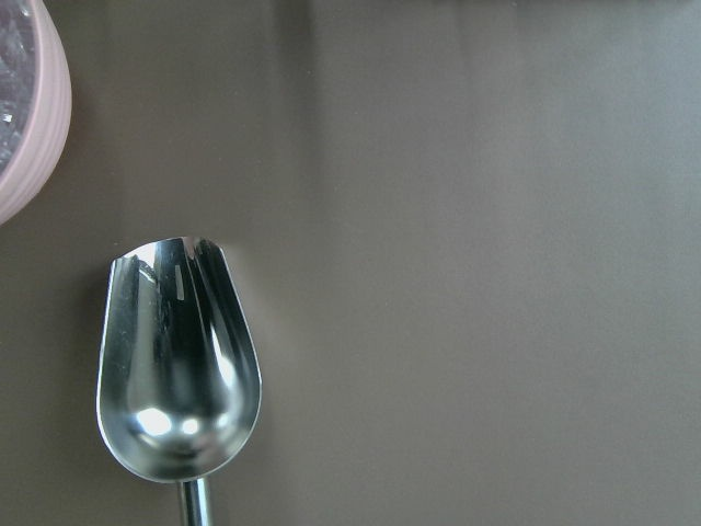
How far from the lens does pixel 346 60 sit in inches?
13.32

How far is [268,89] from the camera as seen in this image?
33.7 centimetres

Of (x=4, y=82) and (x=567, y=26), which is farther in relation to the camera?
(x=567, y=26)

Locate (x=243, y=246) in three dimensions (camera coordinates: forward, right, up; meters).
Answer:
(0.336, -0.072, 0.010)

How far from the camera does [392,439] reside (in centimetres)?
33.9

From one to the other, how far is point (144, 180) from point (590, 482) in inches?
14.27

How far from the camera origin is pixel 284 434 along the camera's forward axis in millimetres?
337

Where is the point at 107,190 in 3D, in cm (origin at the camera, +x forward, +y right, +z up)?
(33.3, -16.0, 4.7)

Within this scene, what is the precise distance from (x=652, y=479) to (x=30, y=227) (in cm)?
45.0

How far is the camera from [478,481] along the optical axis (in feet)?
1.12

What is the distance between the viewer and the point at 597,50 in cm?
34.4

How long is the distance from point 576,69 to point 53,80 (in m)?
0.32

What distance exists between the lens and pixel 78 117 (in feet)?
1.09

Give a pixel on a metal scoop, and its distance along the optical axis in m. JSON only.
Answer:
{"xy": [181, 363], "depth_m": 0.312}

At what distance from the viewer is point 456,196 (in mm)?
341

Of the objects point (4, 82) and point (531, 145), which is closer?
point (4, 82)

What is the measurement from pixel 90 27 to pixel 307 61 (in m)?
0.14
